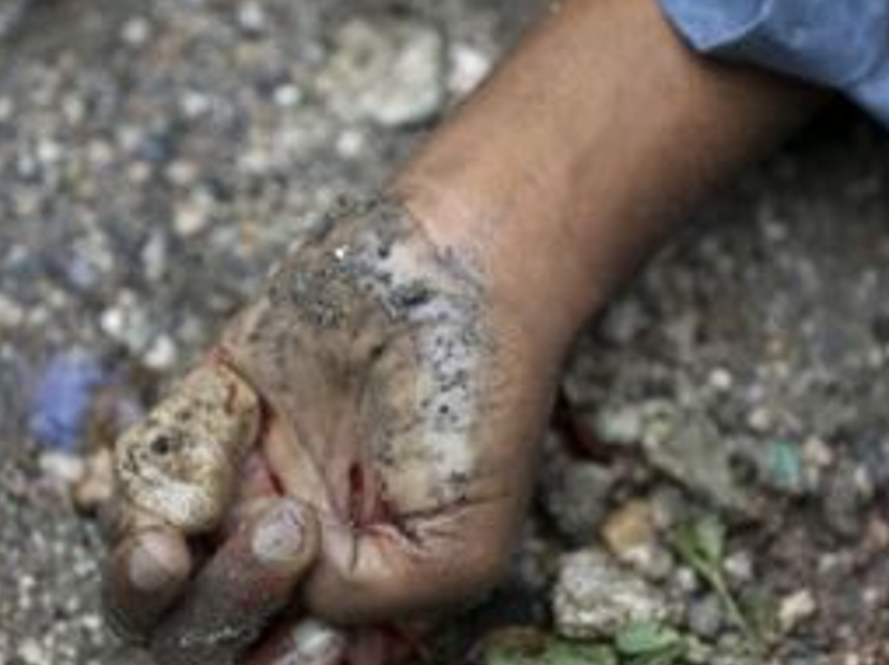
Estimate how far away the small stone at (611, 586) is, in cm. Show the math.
Opposite edges: (549, 599), (669, 599)
Physical size ~ 2.9 cm
Size in the image = 669 - 549 = 120 px
Focal length ~ 3180 px
Depth = focal length * physical size / size in the image = 3180 * 2.9 / 120 = 76.8 cm
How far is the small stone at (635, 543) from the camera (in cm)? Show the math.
Opposite edges: (643, 498), (643, 576)
Physical size ~ 1.9 cm
Size in the image = 576 - 498 = 78 px
Depth = focal length * physical size / size in the image = 3180 * 1.9 / 78 = 77.5 cm
